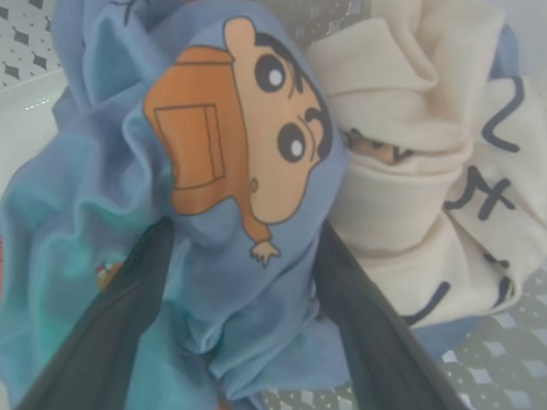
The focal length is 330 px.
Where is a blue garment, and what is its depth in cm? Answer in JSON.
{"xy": [223, 135], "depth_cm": 7.5}
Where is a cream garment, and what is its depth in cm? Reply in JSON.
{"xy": [420, 155], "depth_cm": 8.2}
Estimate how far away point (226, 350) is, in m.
0.095
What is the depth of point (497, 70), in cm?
9.4
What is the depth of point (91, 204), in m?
0.074
